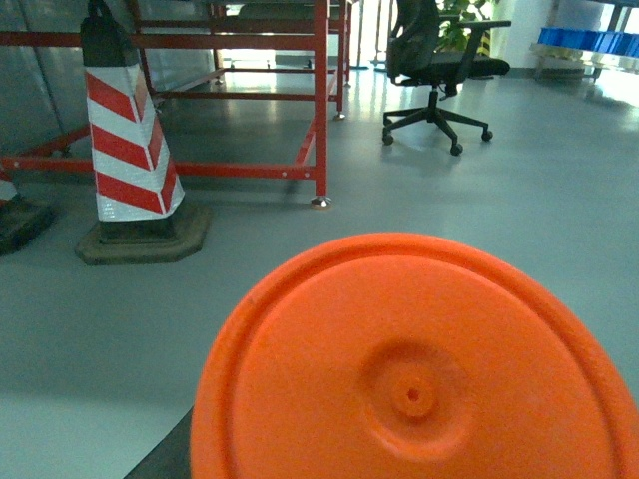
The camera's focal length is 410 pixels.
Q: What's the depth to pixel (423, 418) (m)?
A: 0.07 m.
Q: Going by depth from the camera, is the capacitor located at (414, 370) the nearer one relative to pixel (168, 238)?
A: Yes.
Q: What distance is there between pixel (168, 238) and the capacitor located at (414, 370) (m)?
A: 1.26 m.
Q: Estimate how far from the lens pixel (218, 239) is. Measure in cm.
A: 129 cm.
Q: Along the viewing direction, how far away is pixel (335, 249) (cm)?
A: 8 cm.
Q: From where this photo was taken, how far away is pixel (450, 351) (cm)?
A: 7 cm.
